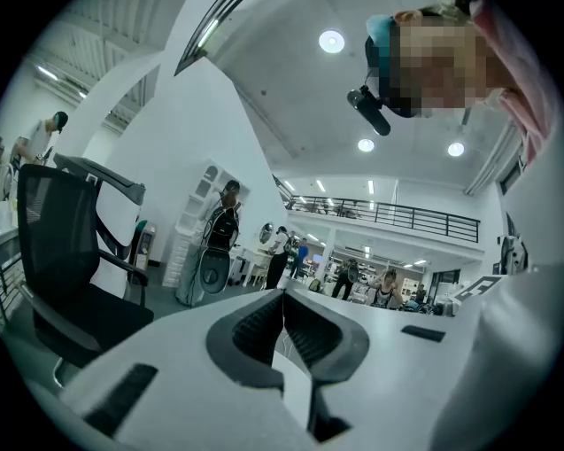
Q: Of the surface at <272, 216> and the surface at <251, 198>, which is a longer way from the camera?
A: the surface at <272, 216>
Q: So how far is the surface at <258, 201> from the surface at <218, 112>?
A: about 6.2 feet
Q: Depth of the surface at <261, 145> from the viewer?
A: about 20.8 feet
